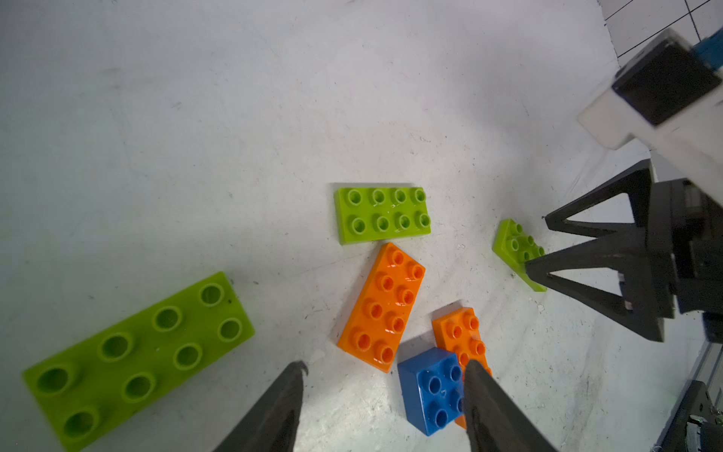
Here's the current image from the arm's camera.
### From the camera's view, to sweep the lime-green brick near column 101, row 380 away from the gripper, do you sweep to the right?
no

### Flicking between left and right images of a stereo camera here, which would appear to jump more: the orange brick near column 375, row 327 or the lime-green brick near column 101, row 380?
the lime-green brick

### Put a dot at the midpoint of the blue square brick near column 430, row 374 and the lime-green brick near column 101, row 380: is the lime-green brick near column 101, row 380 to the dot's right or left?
left

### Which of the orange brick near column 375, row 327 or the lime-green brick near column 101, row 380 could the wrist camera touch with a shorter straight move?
the lime-green brick

